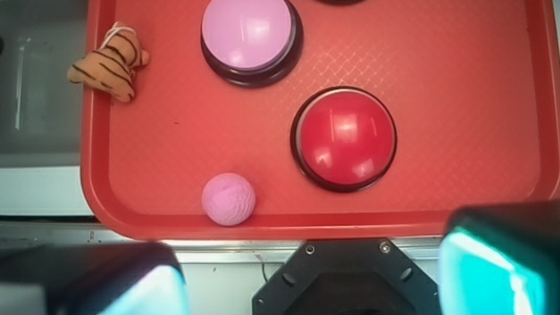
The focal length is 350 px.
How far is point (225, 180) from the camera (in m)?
0.255
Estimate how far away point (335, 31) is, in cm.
30.2
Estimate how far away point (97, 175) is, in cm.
28.0
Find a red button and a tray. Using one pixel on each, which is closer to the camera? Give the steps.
Red button: at (344, 136), depth ≈ 25.9 cm
Tray: at (471, 90), depth ≈ 30.0 cm
Compare the depths: 25.9 < 30.0
Answer: red button
